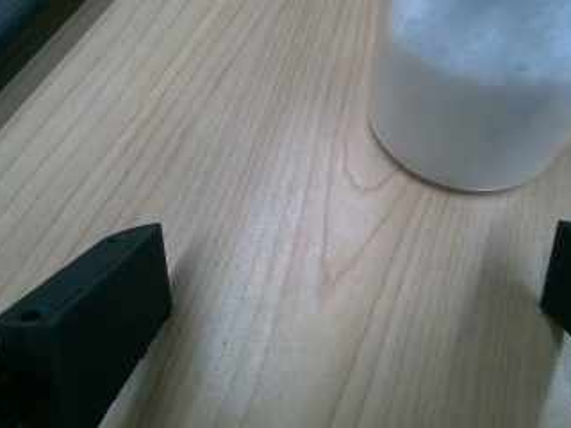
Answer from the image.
Prompt: How far does the point at 202,327 lie from the point of view of this shot?
Response: In camera coordinates, the point at 202,327 has a depth of 0.101 metres.

Prompt: The point at 282,93 or the point at 350,402, farther from camera?
Response: Of the point at 282,93 and the point at 350,402, the camera is farther from the point at 282,93.

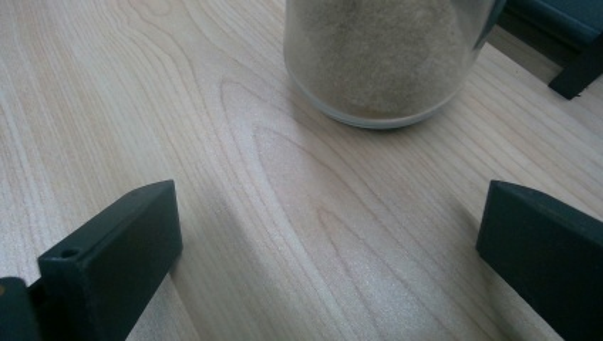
Prompt: How far does the point at 444,249 lie from the point of view of this shot?
Response: In camera coordinates, the point at 444,249 has a depth of 0.101 metres.

Prompt: The tall jar @ 384,64 or the point at 263,80, farther from camera?
Response: Of the tall jar @ 384,64 and the point at 263,80, the camera is farther from the point at 263,80.

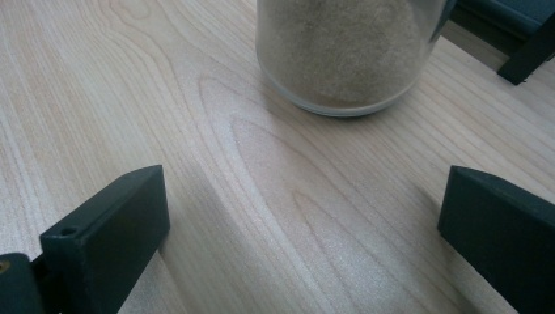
Prompt: How far does the jar @ 340,52 lie from the point of view of this shot?
Response: In camera coordinates, the jar @ 340,52 has a depth of 0.093 metres.

Prompt: The point at 157,158 or the point at 466,43, farther from camera?
Response: Of the point at 157,158 and the point at 466,43, the camera is farther from the point at 466,43.

